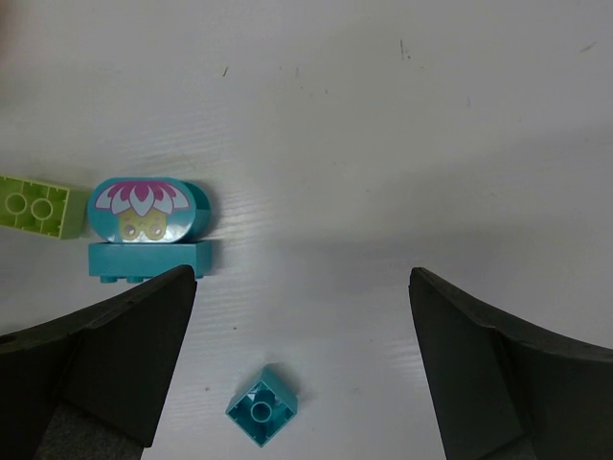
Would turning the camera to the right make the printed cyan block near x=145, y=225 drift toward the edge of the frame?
yes
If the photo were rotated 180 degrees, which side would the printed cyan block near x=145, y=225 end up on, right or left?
right
